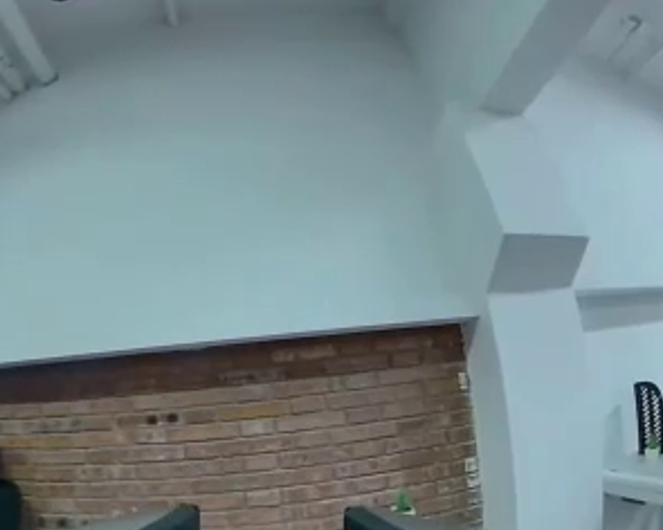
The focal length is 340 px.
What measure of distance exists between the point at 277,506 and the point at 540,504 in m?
0.874

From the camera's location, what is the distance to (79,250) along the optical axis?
96.6 cm

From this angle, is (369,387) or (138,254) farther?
(369,387)

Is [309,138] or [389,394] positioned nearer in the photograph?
[389,394]

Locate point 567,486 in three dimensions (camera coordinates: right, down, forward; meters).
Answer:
(0.839, 0.686, 0.906)

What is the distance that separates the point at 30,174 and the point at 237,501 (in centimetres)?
147.3

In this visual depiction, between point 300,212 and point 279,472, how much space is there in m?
0.870

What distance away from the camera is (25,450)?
77.6 cm

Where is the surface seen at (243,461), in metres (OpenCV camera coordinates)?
(-0.269, 0.624, 0.935)

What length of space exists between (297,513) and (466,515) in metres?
0.622

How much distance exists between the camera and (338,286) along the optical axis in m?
1.082

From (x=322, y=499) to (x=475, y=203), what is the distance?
1095mm

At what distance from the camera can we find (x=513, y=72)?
1089 millimetres

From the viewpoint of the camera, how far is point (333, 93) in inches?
55.85

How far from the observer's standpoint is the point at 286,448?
3.213 feet

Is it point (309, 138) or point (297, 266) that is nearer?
point (297, 266)

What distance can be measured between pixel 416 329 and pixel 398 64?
123.3 cm

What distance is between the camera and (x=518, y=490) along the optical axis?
876mm

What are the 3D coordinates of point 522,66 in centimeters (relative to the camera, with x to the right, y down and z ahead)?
(64.0, -67.5, 106.2)

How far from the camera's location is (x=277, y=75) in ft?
4.633

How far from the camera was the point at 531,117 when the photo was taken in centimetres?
127.7
